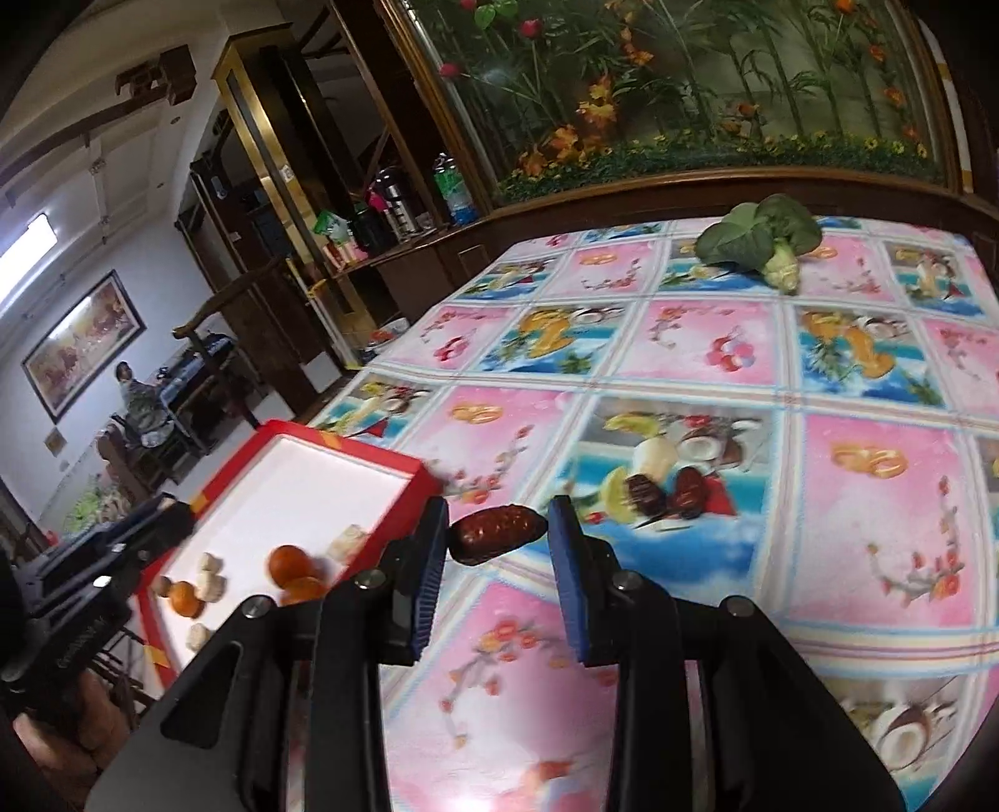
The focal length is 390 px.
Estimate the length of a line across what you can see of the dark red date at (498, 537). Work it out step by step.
Real span ≈ 1.5 cm
Opposite edges: (486, 508), (505, 554)
Span in pixels = sqrt((505 - 486)^2 + (554 - 508)^2) = 50 px
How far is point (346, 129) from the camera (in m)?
1.72
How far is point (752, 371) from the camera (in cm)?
22.2
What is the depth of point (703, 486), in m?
0.17
